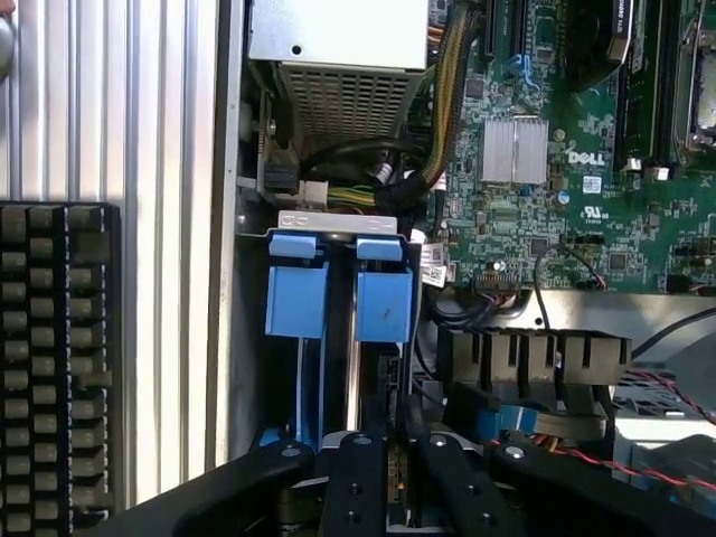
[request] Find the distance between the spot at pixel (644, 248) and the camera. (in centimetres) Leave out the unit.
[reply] 31.3
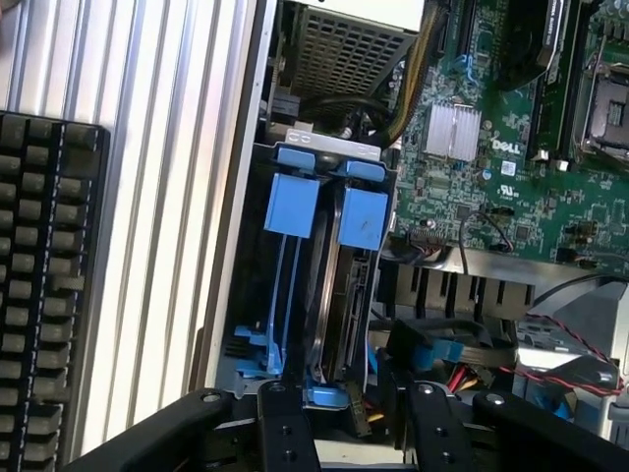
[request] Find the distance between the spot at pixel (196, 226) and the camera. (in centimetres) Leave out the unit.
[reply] 32.6
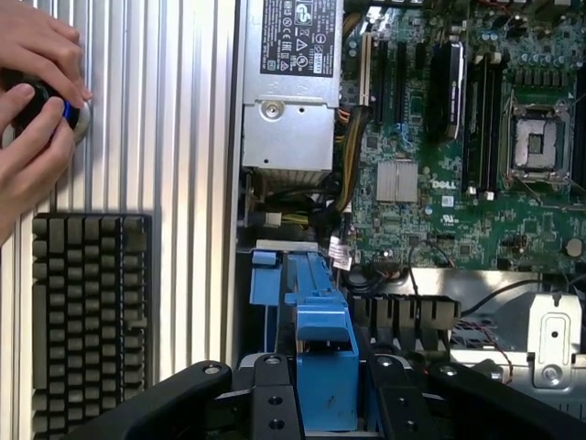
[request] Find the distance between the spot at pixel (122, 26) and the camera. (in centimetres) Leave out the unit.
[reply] 41.5
